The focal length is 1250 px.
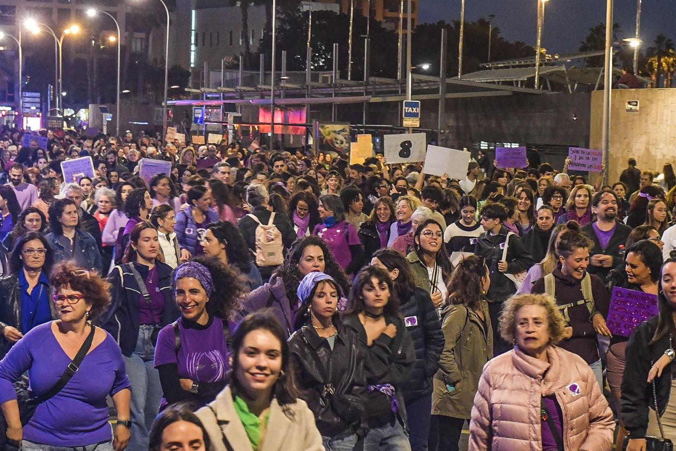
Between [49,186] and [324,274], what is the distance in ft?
31.1

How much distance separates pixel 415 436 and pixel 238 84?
6645cm

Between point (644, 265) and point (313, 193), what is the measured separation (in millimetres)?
6232

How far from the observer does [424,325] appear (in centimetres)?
758

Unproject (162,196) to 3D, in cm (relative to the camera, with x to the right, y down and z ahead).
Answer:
(-210, -34, 1498)

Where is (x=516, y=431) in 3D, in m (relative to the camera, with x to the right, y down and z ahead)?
(0.81, 0.93, 5.68)

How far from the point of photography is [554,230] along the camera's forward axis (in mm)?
8985

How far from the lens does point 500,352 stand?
1065 cm

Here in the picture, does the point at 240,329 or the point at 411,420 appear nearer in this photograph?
the point at 240,329

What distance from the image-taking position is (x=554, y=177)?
2147 centimetres

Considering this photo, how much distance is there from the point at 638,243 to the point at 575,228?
592mm

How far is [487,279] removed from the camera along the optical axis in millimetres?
8712

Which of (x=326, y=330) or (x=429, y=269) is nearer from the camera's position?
(x=326, y=330)

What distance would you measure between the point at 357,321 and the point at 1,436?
1.97 metres

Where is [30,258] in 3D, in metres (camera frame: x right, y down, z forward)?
(-1.99, 0.21, 8.11)

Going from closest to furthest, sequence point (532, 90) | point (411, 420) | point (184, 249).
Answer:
point (411, 420), point (184, 249), point (532, 90)

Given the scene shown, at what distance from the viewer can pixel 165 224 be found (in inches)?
424

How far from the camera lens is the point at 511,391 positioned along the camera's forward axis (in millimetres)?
5717

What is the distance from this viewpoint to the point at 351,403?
6.33 metres

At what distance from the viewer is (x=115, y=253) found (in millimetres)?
11199

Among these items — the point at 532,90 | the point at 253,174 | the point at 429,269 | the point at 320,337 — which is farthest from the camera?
the point at 532,90

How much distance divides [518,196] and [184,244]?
3.64 meters

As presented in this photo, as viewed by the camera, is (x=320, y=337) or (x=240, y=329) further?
(x=320, y=337)
